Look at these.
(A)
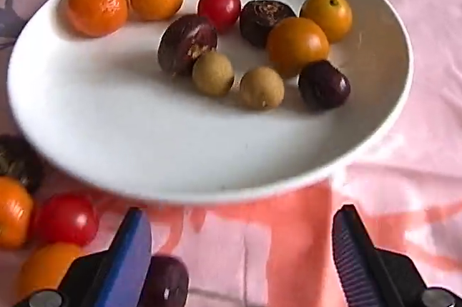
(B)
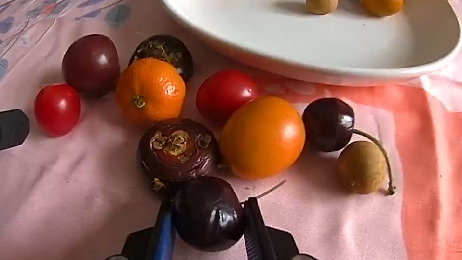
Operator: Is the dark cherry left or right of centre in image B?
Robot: right
